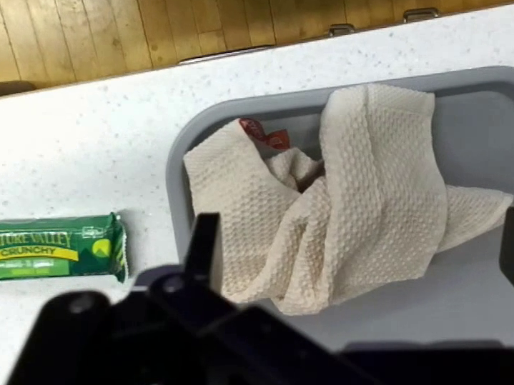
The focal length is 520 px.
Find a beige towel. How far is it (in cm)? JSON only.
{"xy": [321, 244], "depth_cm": 35.3}
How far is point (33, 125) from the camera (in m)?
0.37
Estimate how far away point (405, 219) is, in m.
0.36
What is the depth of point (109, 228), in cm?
37.8
